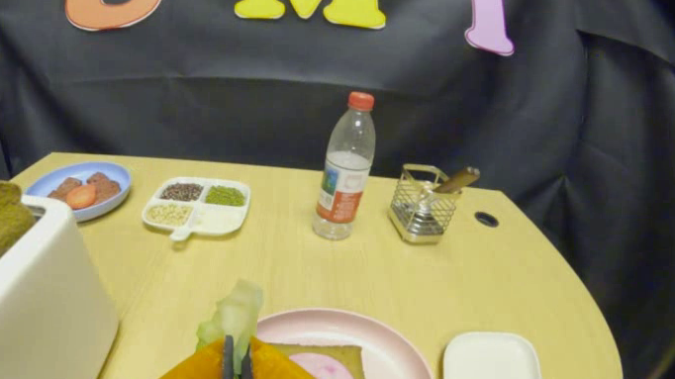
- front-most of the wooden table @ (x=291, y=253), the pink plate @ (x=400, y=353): The pink plate
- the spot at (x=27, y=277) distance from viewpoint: 11 centimetres
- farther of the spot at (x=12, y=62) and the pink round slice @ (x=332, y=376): The spot at (x=12, y=62)
